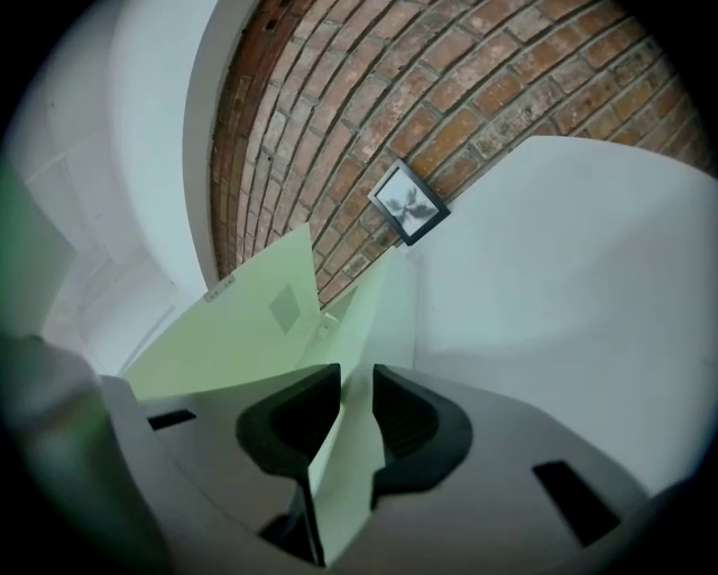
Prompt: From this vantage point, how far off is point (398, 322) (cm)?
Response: It's roughly 15.5 cm from the lens.

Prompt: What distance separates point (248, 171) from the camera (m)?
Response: About 0.423 m.

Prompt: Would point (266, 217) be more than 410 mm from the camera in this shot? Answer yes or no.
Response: yes

